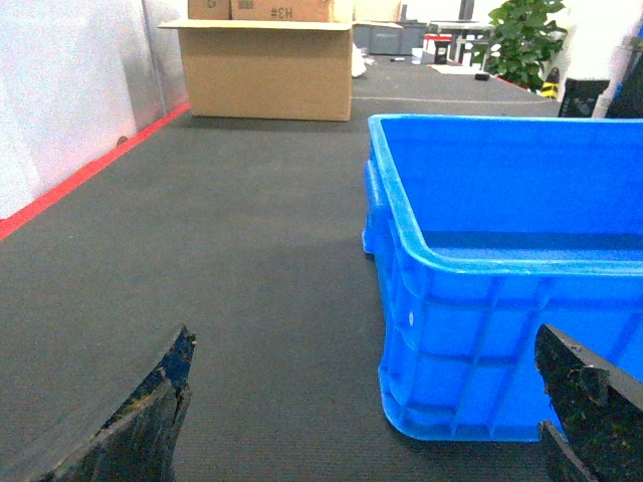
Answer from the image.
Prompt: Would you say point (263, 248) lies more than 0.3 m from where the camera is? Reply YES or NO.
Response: YES

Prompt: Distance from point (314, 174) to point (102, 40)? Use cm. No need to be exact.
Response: 58 cm

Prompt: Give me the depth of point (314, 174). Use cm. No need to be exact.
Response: 80 cm

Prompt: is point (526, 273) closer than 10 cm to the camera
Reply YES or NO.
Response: NO

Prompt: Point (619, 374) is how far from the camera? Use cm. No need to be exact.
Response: 8 cm

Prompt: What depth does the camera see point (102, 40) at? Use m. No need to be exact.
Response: 0.89 m

